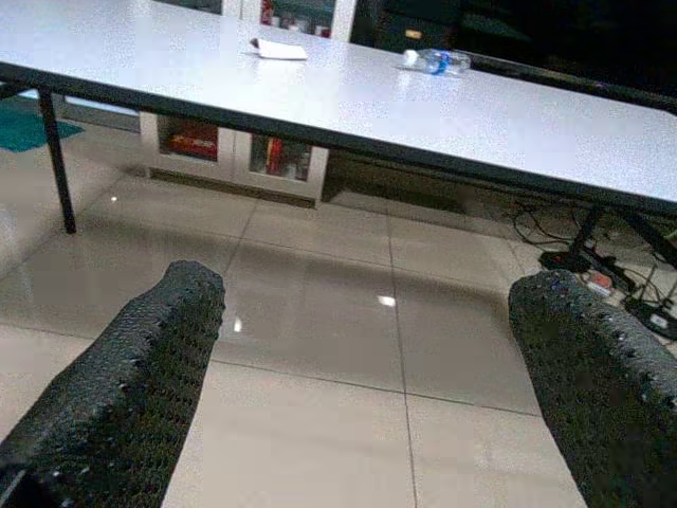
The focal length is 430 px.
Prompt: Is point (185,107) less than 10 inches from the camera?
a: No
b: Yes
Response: a

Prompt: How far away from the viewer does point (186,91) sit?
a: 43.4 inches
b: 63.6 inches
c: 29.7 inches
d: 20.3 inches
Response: d

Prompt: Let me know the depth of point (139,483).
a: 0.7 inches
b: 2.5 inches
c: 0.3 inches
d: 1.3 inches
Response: b

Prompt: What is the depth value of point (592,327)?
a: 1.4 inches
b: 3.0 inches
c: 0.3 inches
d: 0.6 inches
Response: b

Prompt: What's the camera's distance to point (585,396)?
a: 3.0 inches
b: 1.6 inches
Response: a

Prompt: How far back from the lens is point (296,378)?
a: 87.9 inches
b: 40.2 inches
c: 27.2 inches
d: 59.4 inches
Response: b

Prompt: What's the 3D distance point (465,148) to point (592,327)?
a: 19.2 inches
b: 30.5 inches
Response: a

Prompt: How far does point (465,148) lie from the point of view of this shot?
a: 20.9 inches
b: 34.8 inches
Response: a

